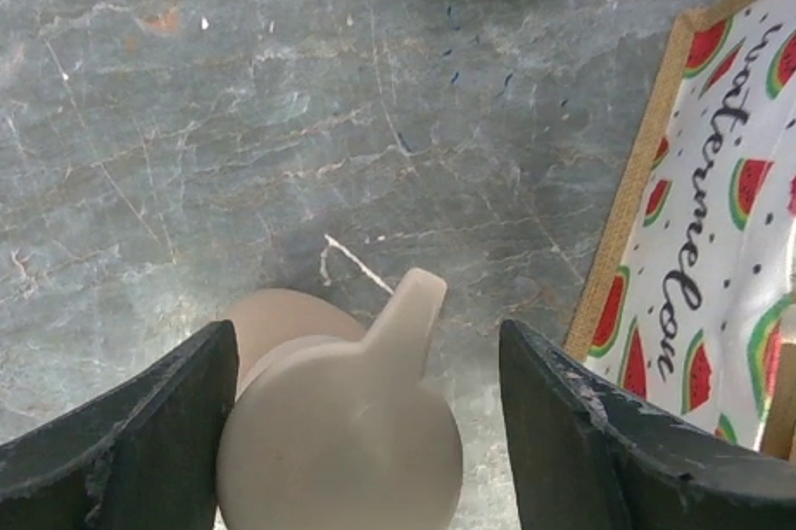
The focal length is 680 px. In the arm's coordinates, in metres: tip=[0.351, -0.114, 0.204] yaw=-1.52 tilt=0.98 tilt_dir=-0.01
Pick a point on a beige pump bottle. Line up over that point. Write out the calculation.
Beige pump bottle: pixel (341, 449)
Going straight down, the gripper lands at: (366, 336)
Offset right in the picture: about -0.006 m
Offset up in the picture: about -0.020 m
Picture right, in the arm's axes = (cos(yaw), sin(yaw)) = (cos(-1.52), sin(-1.52)) = (0.051, -0.999)
Picture up, in the arm's axes = (-sin(yaw), cos(yaw)) = (0.999, 0.051)
Move = offset right * picture right + offset up * picture up = -0.006 * (0.051, -0.999) + (-0.020) * (0.999, 0.051) = (-0.020, 0.005) m
Target = tip + move = (0.351, -0.114) + (-0.020, 0.005) = (0.331, -0.109) m
Length of the move = sqrt((-0.020)^2 + 0.005^2) = 0.021 m
Lined up to begin with (within 0.02 m)? 0.021 >= 0.02, so no
